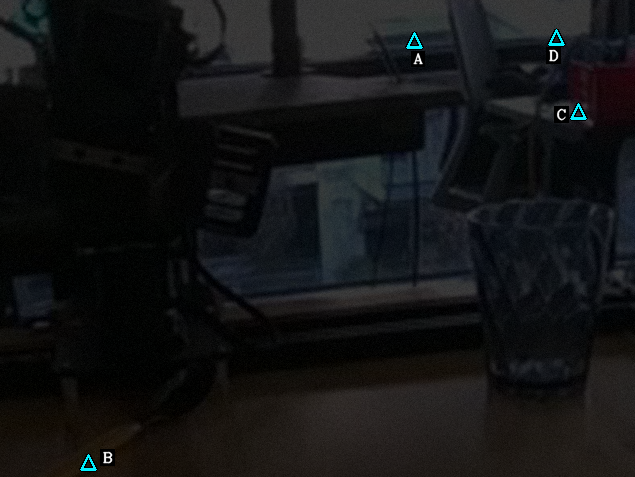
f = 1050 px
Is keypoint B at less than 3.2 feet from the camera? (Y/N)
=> Y
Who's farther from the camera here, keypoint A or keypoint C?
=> Keypoint A, I'd say.
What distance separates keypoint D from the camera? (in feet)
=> Maybe 11.9 feet.
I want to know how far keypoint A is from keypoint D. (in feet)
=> About 1.5 feet.
